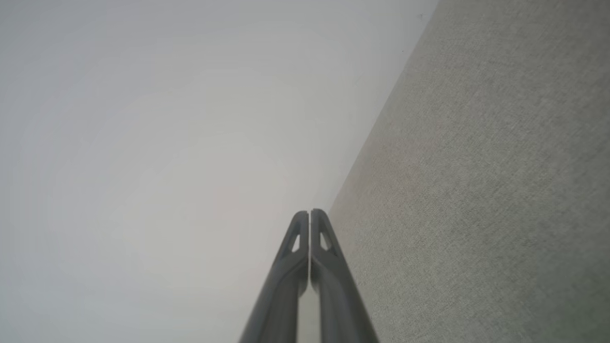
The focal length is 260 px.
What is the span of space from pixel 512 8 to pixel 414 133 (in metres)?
0.128

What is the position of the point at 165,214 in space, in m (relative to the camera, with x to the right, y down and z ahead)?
(-0.351, 0.107, 0.634)

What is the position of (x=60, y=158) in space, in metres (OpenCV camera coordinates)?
(-0.542, -0.028, 0.543)

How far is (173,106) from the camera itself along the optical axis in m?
0.526

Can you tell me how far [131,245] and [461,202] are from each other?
0.788 meters

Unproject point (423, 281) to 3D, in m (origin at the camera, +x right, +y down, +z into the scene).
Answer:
(0.097, 0.090, 0.205)

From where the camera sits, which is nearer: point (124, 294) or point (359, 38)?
point (359, 38)

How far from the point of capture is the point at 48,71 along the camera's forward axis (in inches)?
18.03

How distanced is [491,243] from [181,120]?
0.558m

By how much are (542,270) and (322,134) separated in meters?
0.484

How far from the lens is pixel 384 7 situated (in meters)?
0.483

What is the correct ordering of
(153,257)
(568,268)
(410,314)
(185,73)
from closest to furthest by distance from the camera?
1. (568,268)
2. (410,314)
3. (185,73)
4. (153,257)

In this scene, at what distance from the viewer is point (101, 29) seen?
1.438 feet

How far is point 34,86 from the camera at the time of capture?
0.466 metres

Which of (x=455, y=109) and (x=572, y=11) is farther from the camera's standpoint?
(x=455, y=109)

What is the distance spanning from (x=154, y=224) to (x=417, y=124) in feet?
2.162

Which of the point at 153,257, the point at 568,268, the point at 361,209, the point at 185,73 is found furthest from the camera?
the point at 153,257

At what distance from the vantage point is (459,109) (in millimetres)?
218

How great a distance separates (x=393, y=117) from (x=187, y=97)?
0.412 metres

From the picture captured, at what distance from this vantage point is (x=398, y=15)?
0.491 m

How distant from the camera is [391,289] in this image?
239 millimetres

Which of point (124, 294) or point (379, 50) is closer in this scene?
point (379, 50)

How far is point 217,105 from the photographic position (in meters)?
0.538
